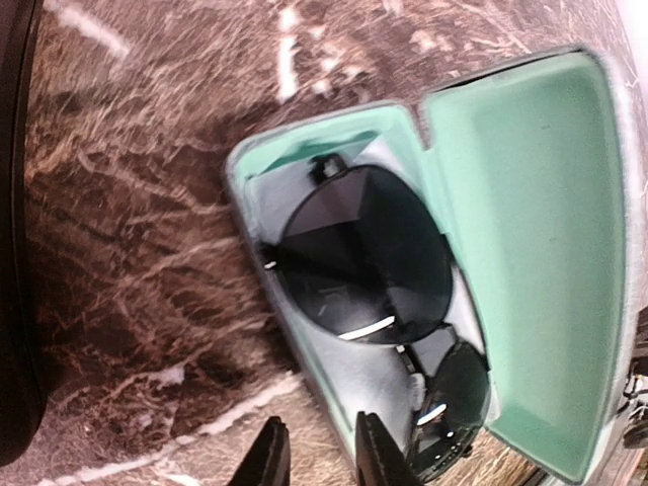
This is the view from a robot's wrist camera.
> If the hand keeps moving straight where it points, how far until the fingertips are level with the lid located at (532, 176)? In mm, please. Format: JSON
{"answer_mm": 30}
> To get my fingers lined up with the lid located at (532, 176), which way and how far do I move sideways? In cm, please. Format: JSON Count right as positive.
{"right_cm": 6.4}
